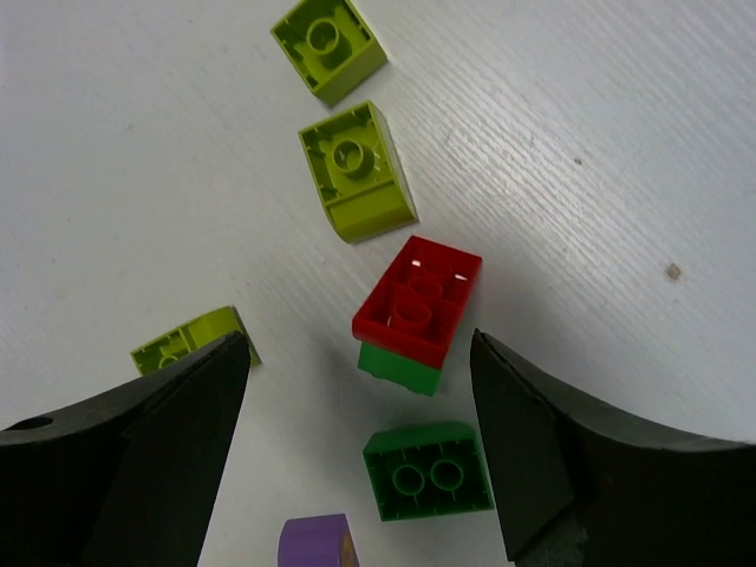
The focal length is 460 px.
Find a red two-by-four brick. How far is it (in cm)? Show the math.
Location: (410, 315)
Endpoints: (379, 282), (461, 314)
Size in pixels = sqrt((461 - 379)^2 + (314 - 282)^2) = 88 px
True size ≈ 3.1 cm
Depth = focal length * true size / size in pixels = 460 * 3.1 / 88 = 16.2 cm
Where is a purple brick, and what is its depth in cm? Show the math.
Location: (313, 542)
Endpoints: (280, 540), (351, 540)
Size in pixels = 351 - 280 = 71 px
True size ≈ 3.4 cm
Depth = focal length * true size / size in pixels = 460 * 3.4 / 71 = 22.0 cm
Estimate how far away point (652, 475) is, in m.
0.051
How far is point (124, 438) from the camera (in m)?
0.077
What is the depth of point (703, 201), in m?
0.170
